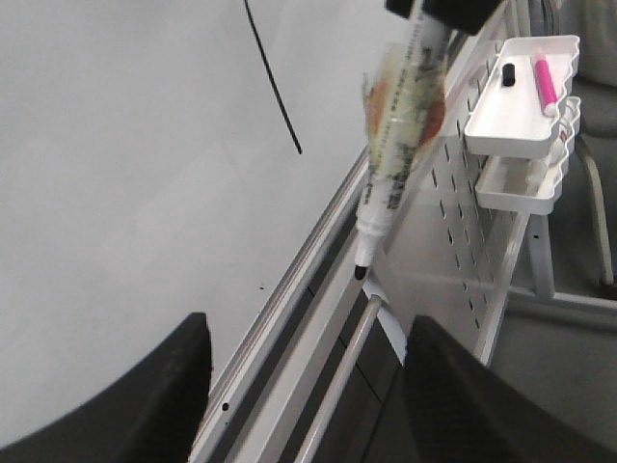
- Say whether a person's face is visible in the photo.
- No
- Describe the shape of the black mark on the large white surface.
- It is a thin, nearly straight line.
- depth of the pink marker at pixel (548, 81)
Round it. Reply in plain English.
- I'd say 22 inches.
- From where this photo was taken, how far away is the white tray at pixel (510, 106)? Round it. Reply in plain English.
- Its depth is about 21 inches.
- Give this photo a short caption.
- Marker held beside a whiteboard
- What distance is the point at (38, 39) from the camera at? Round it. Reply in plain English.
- 8 inches or so.
